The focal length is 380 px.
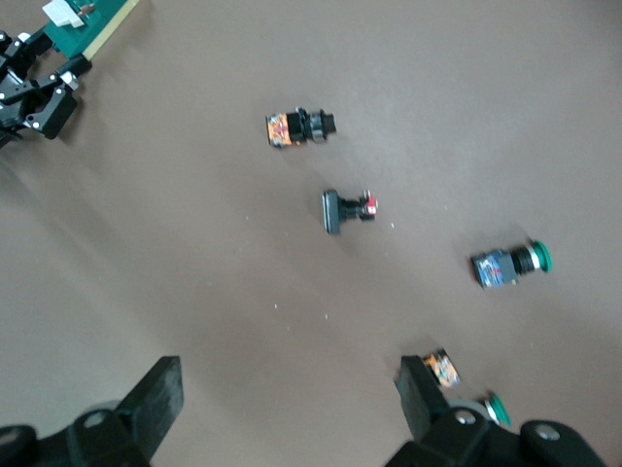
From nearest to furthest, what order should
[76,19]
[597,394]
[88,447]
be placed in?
[88,447], [76,19], [597,394]

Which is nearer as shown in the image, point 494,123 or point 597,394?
point 494,123

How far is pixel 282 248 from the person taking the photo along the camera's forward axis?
48.2cm

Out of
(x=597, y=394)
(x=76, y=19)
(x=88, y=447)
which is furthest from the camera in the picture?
(x=597, y=394)

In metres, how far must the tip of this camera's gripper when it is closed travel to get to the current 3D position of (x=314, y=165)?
0.329

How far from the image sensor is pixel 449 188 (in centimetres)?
44.5

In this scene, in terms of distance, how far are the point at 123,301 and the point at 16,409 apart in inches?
10.64

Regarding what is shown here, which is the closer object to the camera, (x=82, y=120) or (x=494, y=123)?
(x=494, y=123)

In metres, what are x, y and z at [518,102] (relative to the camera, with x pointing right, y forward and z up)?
(0.231, 0.420, 0.149)

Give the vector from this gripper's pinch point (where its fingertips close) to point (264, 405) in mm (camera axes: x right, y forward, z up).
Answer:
(-57, 361, -179)

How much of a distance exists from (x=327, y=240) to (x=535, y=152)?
10.31 inches

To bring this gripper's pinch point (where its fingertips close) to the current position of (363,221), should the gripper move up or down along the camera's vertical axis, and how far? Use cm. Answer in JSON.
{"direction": "up", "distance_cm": 7.6}

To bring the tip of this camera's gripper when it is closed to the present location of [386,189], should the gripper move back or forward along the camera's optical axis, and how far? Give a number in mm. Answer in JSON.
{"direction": "forward", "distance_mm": 290}

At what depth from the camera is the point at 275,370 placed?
0.513 meters

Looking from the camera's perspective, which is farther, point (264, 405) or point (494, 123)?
point (264, 405)

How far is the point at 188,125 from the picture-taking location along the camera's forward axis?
0.470m

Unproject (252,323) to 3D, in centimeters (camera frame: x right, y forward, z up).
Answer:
(-8.2, 50.5, -11.9)

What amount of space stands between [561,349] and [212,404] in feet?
1.538

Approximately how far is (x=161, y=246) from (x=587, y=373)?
567 mm

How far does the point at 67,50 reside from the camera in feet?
1.465

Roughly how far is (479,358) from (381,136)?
305 millimetres

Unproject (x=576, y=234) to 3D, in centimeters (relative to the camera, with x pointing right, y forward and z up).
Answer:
(30.9, 43.7, 0.0)

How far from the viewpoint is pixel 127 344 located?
0.535 meters

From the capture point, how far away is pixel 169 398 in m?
0.142

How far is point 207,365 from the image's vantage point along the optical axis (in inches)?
20.66

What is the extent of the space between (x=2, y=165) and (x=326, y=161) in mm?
445

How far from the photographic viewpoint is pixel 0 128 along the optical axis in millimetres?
449
